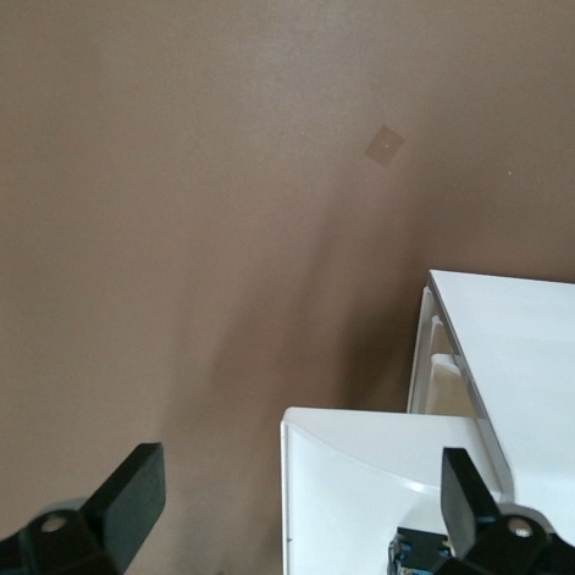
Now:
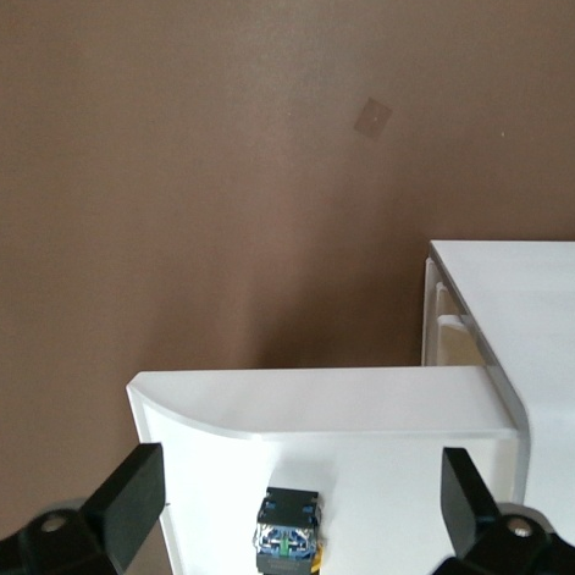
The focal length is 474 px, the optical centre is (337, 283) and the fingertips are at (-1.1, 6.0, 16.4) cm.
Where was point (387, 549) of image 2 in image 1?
out of view
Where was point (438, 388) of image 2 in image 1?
[427, 437]
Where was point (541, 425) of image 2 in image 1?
[526, 490]
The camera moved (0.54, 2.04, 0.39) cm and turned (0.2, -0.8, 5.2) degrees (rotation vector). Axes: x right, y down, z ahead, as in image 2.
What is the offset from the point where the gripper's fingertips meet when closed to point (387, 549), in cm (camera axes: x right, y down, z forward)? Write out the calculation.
Match in image 1: out of view, so can't triangulate
Depth by eye ≈ 30.9 cm
Right of the camera ≈ 3.3 cm
Down from the camera ≈ 17.5 cm
From the fingertips = (right, down, depth) − fingertips = (3.3, 17.5, 30.9) − (-1.1, 6.0, 16.4) = (4.4, 11.5, 14.5) cm
Between the fingers? no
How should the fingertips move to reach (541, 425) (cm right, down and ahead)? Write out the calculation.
Match in image 1: (526, 490)
Lens distortion: small
Corrected for the turn = (526, 490) rotated by (-0.2, 0.8, -5.2) degrees = (552, 475)
Parallax in y = 475 − 425 = 50 px
Pixels from centre = 475 − 283 = 192 px
Depth = (focal length × move down − pixels from centre × move ahead) ÷ parallax = (474 × 2.04 − 192 × 0.39) ÷ 50 = (966.96 − 74.88) ÷ 50 = 892.08 ÷ 50 = 17.8 cm
Right of the camera = (x − centre x) × depth ÷ focal length = (541 − 337) × 17.8 ÷ 474 = 7.7 cm
Down from the camera = (y − centre y) × depth ÷ focal length = (425 − 283) × 17.8 ÷ 474 = 5.3 cm
From the fingertips = (right, down, depth) − fingertips = (7.7, 5.3, 17.8) − (-1.1, 6.0, 16.4) = (8.8, -0.7, 1.4) cm
Between the fingers? no
